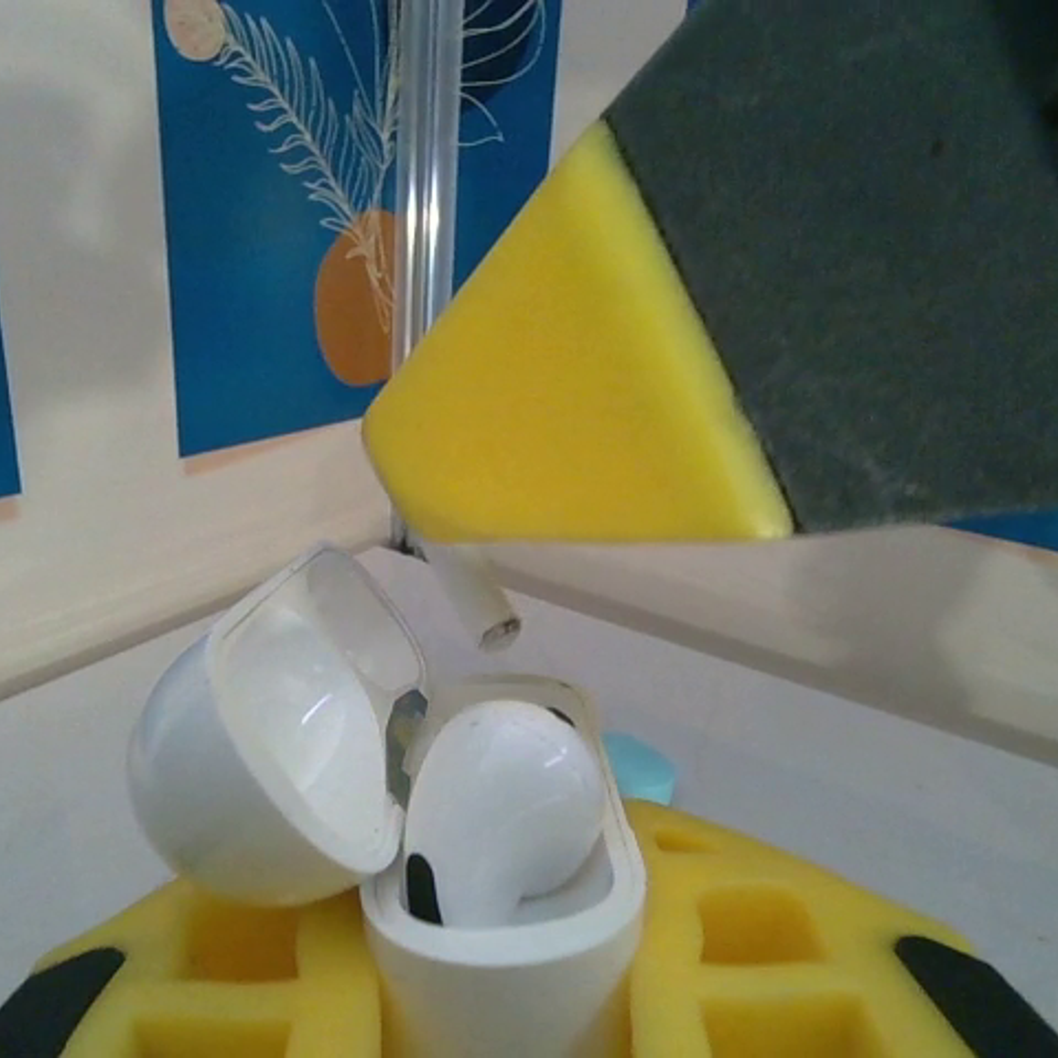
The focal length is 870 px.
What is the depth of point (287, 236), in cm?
71.5
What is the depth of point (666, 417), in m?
0.07
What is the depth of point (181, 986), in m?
0.07
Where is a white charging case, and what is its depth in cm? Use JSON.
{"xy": [505, 973], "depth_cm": 6.3}
